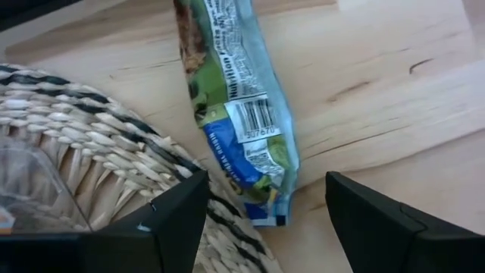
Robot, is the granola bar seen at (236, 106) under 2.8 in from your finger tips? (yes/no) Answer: Yes.
